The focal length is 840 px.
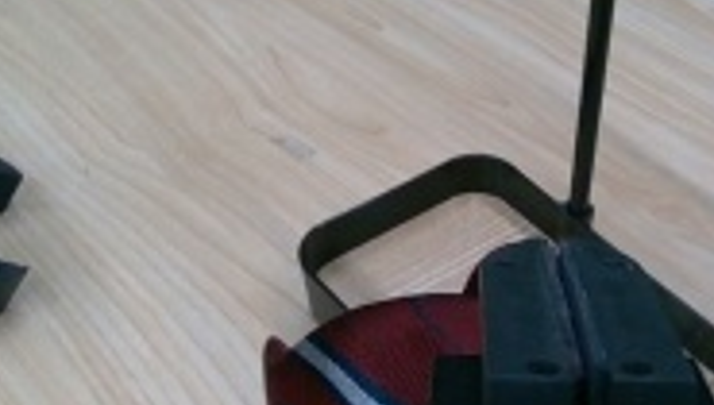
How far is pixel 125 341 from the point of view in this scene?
331 millimetres

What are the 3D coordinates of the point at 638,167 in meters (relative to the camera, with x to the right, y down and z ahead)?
(0.133, -0.017, 0.384)

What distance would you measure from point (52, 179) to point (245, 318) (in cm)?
12.9

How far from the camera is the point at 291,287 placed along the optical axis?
0.344 m

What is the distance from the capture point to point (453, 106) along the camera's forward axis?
1.405 ft

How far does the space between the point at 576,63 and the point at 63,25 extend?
0.284 metres

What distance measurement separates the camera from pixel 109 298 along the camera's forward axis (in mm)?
348

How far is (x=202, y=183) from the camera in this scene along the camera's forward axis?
0.397 metres

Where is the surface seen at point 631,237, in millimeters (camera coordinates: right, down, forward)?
(118, 15, 351)

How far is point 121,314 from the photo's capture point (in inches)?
13.44

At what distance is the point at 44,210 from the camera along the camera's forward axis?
39.1cm

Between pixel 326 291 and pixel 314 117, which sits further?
pixel 314 117

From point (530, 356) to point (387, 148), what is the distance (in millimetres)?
329

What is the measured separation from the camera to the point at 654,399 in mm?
74

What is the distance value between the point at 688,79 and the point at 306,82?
201mm

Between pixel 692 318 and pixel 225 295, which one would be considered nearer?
pixel 692 318

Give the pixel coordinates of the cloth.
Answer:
(345, 399)

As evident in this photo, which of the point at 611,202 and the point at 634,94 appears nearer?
the point at 611,202
